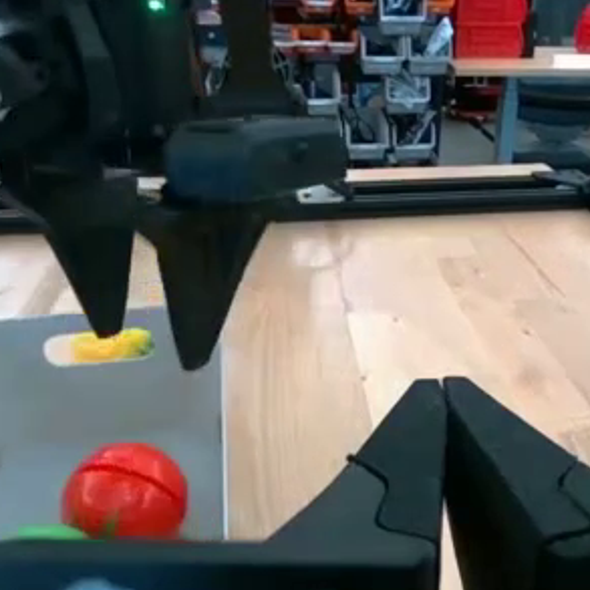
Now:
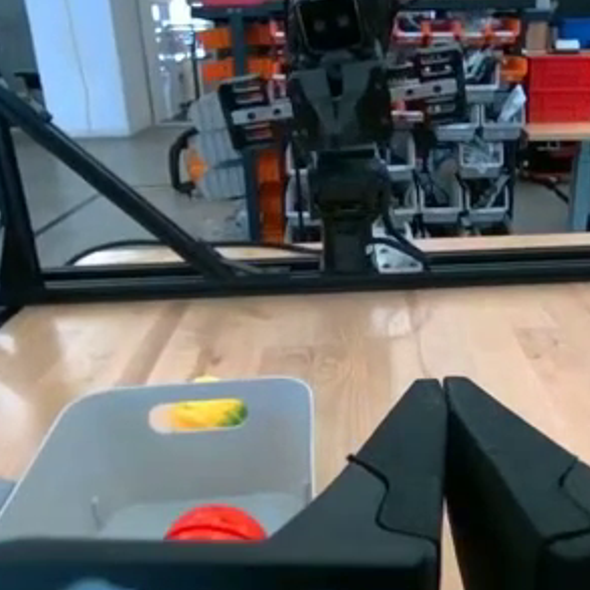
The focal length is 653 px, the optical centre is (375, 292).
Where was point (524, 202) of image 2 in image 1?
[450, 140]
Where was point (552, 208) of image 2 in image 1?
[478, 147]
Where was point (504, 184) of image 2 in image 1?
[430, 120]
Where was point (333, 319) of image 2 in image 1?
hidden
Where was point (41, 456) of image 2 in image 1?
out of view
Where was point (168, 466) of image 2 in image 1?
[69, 402]
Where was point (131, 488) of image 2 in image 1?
[29, 427]
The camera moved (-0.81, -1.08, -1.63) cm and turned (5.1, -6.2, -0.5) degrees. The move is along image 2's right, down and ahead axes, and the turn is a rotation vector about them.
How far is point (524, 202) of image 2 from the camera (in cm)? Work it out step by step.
Same point in image 1: (450, 140)
Lens distortion: small
With the camera's turn undone = (450, 140) rotated by (-5.1, 6.2, 0.5) degrees = (522, 199)
Disparity in y = 199 - 202 = -3 px, too small to triangulate
Depth by eye ≈ 355.5 cm
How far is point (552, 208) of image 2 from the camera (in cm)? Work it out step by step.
Same point in image 1: (478, 147)
Lens distortion: small
With the camera's turn undone = (478, 147) rotated by (-5.1, 6.2, 0.5) degrees = (551, 206)
Disparity in y = 206 - 208 = -2 px, too small to triangulate
Depth by eye ≈ 347.8 cm
